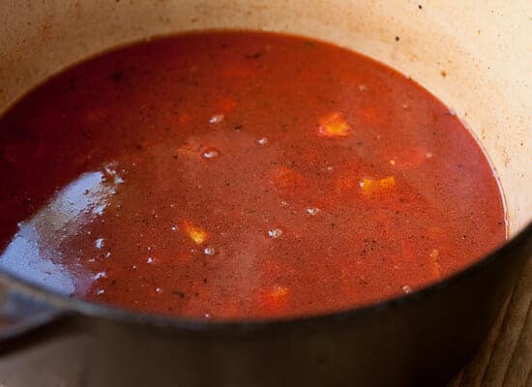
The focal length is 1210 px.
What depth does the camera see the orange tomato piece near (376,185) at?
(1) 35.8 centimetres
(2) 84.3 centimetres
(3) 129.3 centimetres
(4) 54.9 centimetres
(4)
